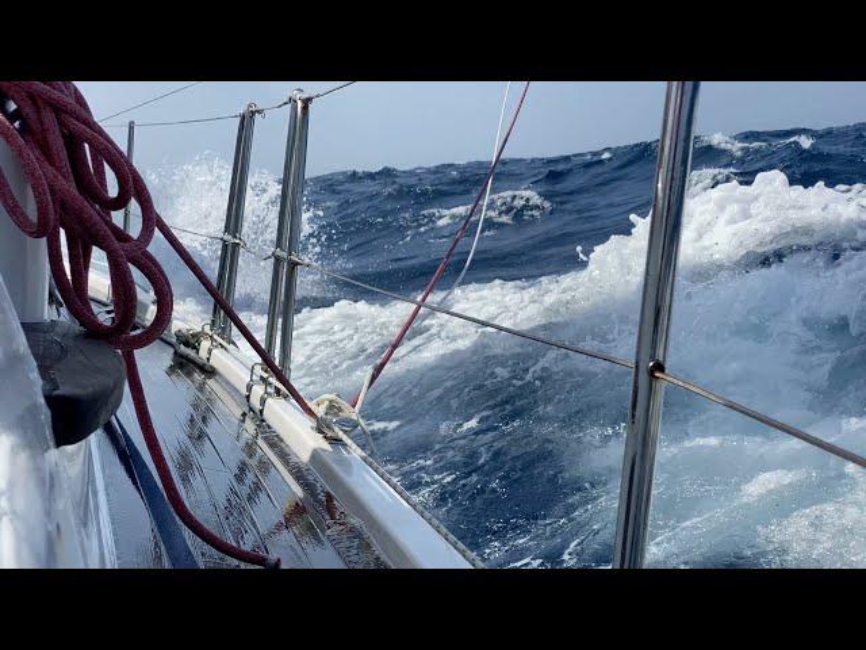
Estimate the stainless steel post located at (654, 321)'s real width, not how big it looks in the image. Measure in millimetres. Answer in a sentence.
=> Side to side, the width of the stainless steel post located at (654, 321) is about 21 mm.
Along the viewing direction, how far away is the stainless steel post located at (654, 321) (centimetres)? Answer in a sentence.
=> Seen from the camera, the stainless steel post located at (654, 321) lies at a depth of 117.3 cm.
